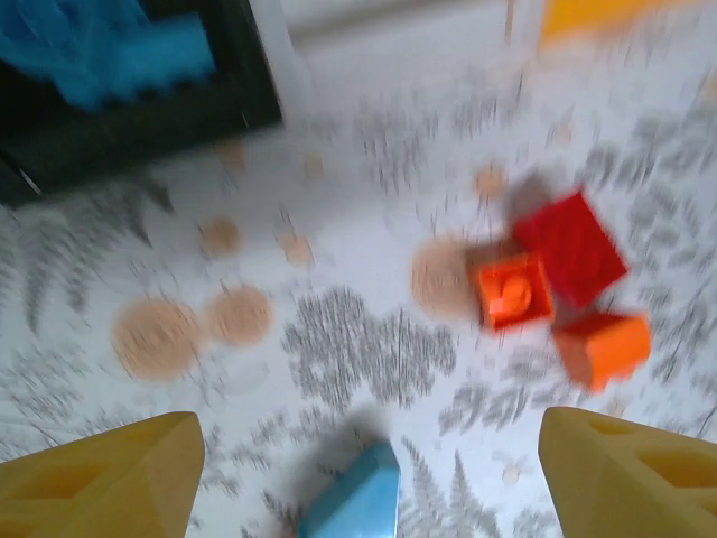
To line the gripper up with the light blue lego at (360, 504) in its own frame, it must move 10 centimeters down.
Counting only the direction the gripper points, the light blue lego at (360, 504) is ahead of the jaw tips by 5 centimeters.
